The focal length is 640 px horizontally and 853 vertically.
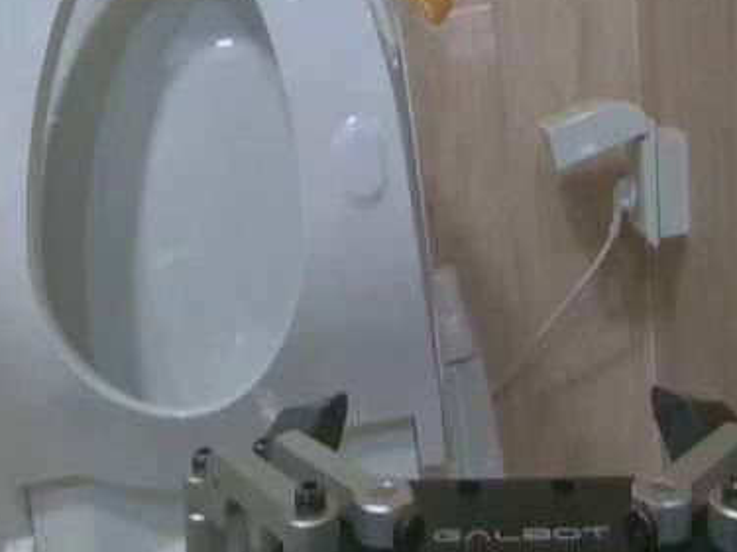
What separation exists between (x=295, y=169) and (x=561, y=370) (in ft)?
1.44

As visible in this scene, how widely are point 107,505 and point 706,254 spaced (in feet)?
2.14

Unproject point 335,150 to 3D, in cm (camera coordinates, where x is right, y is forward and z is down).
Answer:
(-2.3, 47.0, -6.9)

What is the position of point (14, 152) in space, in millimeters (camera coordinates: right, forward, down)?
(-255, 509, -70)

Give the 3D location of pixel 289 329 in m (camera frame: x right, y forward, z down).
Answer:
(-0.055, 0.484, 0.028)

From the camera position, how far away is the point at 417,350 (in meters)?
0.48

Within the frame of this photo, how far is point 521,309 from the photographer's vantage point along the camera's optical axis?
0.82m

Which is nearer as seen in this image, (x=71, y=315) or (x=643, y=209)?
(x=71, y=315)

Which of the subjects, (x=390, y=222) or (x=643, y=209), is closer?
(x=390, y=222)

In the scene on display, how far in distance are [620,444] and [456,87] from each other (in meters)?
0.41

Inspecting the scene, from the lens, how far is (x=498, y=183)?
2.675ft

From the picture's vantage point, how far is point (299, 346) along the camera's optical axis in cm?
48.5

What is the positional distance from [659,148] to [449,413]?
14.50 inches

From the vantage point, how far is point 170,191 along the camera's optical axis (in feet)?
1.88

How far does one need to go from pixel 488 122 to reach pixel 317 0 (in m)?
0.38

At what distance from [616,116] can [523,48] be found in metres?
0.17

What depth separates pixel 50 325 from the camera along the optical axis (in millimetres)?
510

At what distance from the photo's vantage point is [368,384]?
486mm

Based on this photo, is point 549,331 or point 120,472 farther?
point 549,331

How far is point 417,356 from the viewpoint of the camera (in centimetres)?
47.8

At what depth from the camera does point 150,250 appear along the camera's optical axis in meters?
0.58
